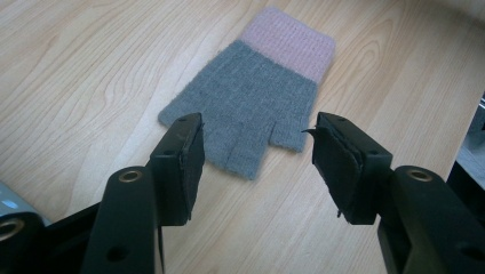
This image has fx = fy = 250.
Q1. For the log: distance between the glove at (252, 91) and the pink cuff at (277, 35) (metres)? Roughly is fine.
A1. ~0.07 m

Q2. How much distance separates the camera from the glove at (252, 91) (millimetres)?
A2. ~214 mm

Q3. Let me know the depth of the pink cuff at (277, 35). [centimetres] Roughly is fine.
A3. ~24 cm

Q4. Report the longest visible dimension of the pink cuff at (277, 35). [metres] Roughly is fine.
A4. ~0.09 m

